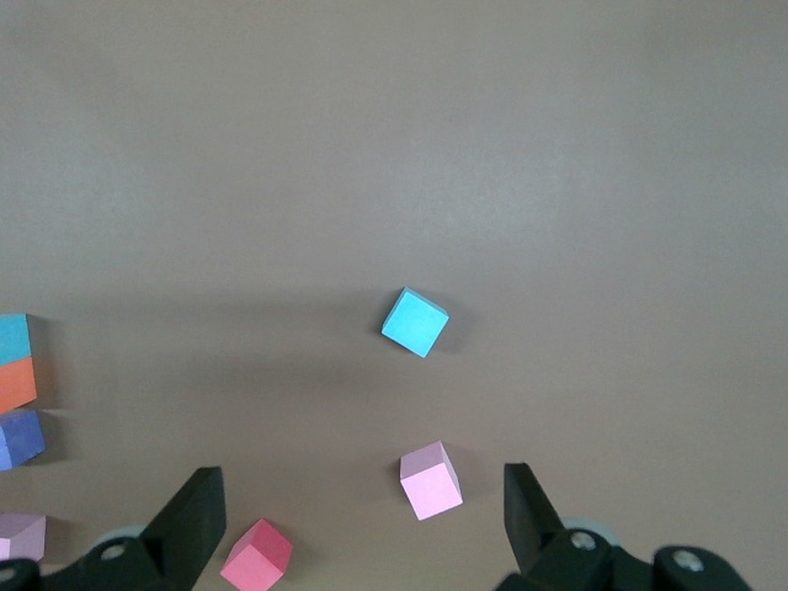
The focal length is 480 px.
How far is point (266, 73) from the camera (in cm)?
59.1
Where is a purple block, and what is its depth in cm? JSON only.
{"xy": [22, 530], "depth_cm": 62.4}
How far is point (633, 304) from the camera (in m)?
0.621
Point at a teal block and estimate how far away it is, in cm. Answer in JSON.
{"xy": [15, 335], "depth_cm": 60.8}
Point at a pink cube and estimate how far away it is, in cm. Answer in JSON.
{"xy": [427, 477], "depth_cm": 58.6}
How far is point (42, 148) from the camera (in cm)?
60.3
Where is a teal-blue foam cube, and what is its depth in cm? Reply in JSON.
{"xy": [414, 323], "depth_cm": 56.9}
